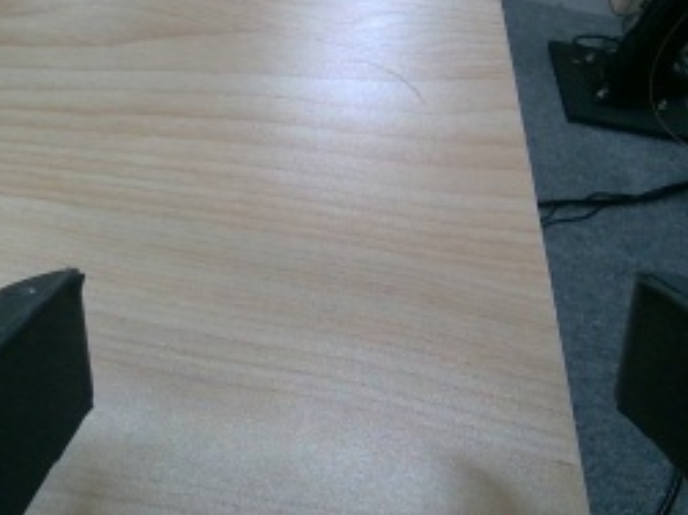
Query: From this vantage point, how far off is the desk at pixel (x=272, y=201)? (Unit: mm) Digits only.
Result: 148
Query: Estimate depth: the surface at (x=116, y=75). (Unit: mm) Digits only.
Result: 167
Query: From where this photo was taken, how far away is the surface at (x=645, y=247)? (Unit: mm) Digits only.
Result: 1133
